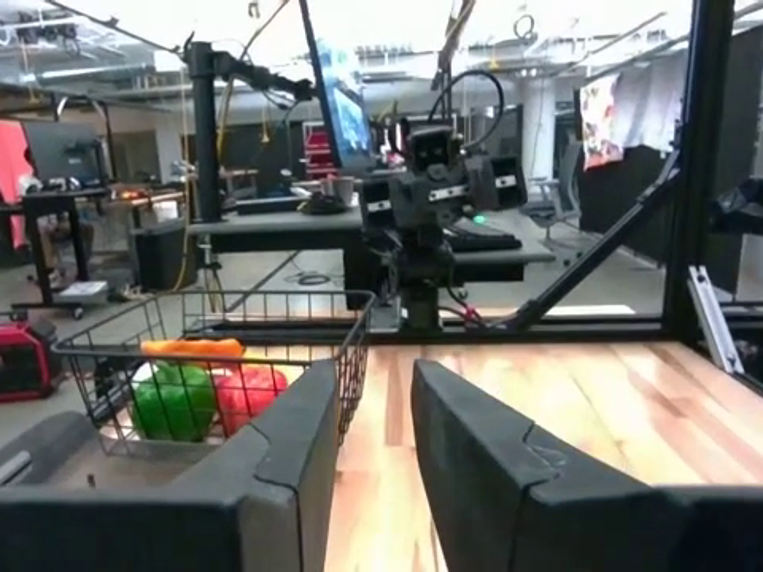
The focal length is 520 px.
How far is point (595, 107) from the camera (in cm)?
382.6
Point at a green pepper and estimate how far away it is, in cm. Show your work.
Position in the image: (174, 396)
Opposite edges: (136, 399), (215, 404)
Size in pixels = sqrt((215 - 136)^2 + (404 - 399)^2) = 79 px
Actual size: about 7.6 cm
Depth = focal length * actual size / size in pixels = 520 * 7.6 / 79 = 50.0 cm
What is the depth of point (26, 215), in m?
3.474
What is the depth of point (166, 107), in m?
4.666
